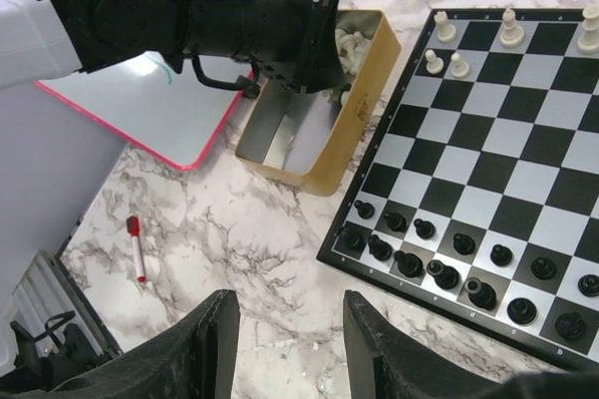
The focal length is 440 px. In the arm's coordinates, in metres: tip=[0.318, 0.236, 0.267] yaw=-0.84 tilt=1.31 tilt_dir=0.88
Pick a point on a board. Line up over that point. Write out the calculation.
Board: at (554, 162)
Going straight down, the gripper lands at: (453, 369)
Offset right in the picture ≈ 0.101 m
Offset up in the picture ≈ 0.149 m
Picture right, in the arm's axes = (cos(yaw), sin(yaw)) = (cos(-0.84), sin(-0.84)) = (0.667, -0.745)
Picture up, in the arm's axes = (-sin(yaw), cos(yaw)) = (0.745, 0.667)
Move = offset right × picture right + offset up × picture up = 0.101 × (0.667, -0.745) + 0.149 × (0.745, 0.667) = (0.178, 0.024) m
Target = tip + move = (0.318, 0.236) + (0.178, 0.024) = (0.496, 0.260) m
Length of the move = √(0.178² + 0.024²) = 0.180 m
Already lined up (within 0.02 m)? 0.180 ≥ 0.02, so no
